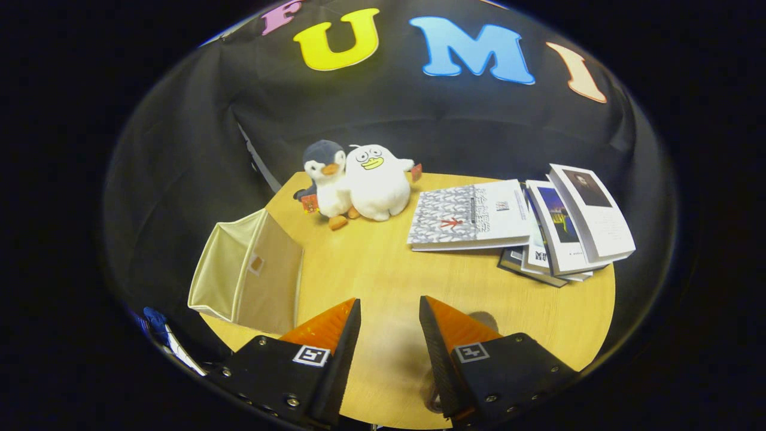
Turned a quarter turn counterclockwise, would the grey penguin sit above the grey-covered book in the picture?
no
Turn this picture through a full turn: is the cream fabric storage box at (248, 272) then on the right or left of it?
left
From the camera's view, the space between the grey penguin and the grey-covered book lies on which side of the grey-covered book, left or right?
left
